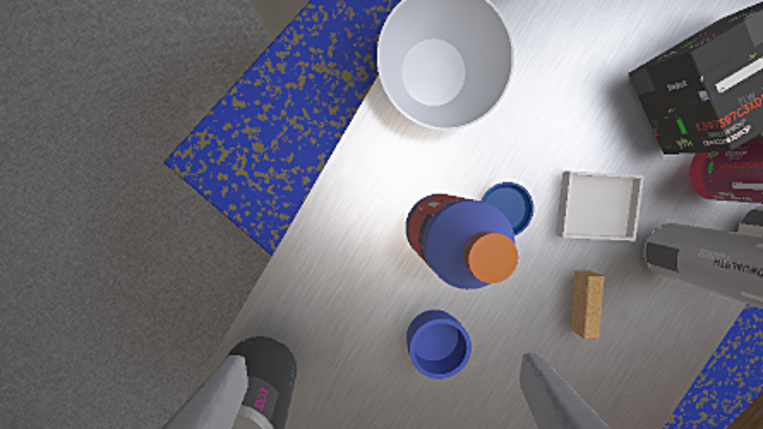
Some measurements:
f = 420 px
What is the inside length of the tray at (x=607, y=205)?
~2.6 inches
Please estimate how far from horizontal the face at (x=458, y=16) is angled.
~62°
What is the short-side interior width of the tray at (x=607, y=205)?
~2.2 inches
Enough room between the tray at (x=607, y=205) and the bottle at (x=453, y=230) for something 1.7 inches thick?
yes
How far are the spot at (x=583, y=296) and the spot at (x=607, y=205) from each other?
~3.5 inches
